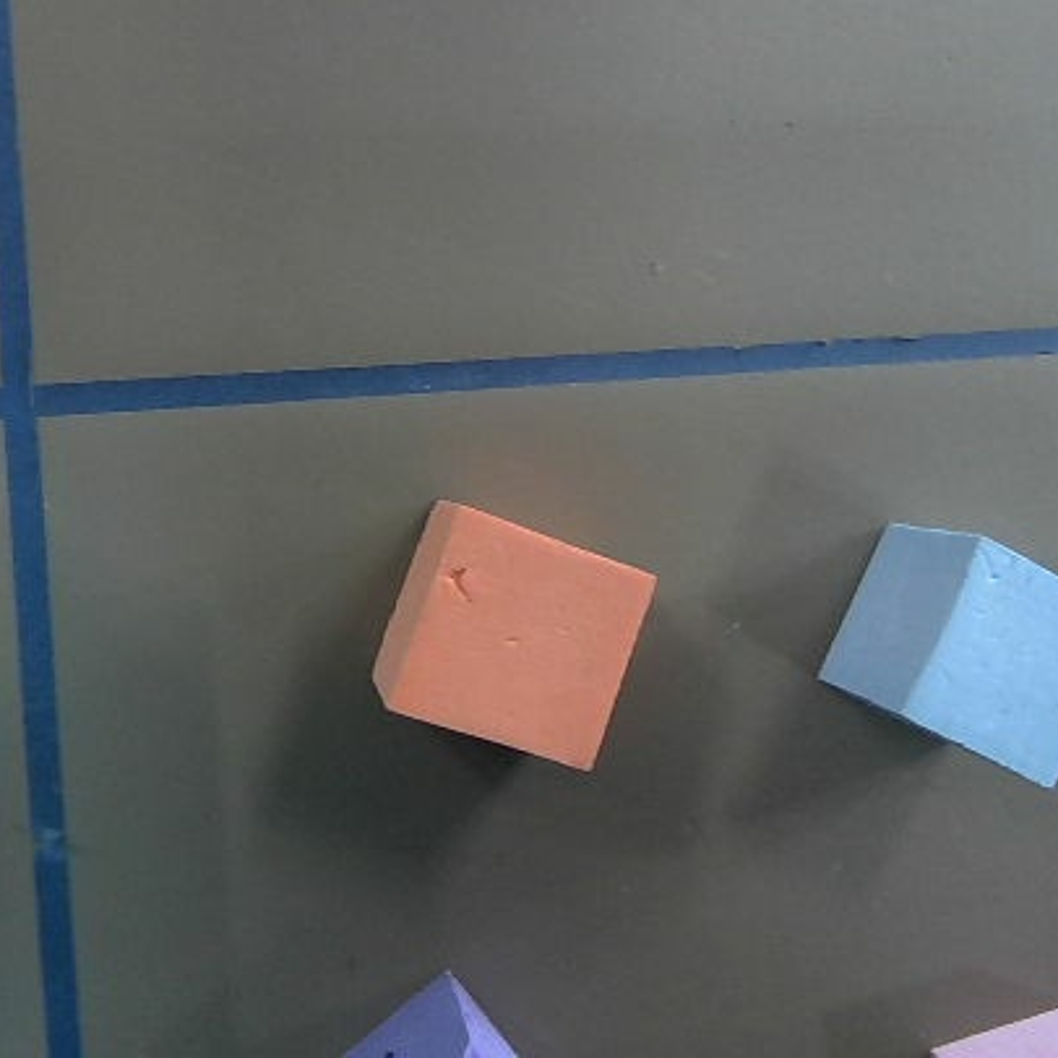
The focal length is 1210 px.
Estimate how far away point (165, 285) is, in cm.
37.9
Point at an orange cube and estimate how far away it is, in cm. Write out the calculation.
Location: (514, 626)
Edge pixels: (477, 737), (545, 537)
Size in the image = sqrt((545 - 477)**2 + (737 - 537)**2) = 211 px
Actual size ~ 5.9 cm
Distance = focal length * actual size / size in the image = 1210 * 5.9 / 211 = 33.8 cm
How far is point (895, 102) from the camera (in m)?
0.435
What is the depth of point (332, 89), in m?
0.391
